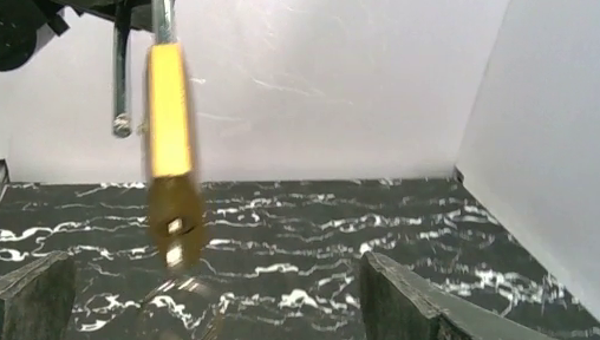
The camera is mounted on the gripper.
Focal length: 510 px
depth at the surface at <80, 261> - 56.2cm
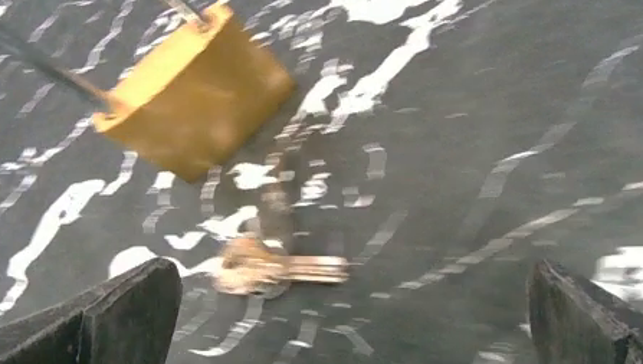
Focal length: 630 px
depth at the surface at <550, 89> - 17.2cm
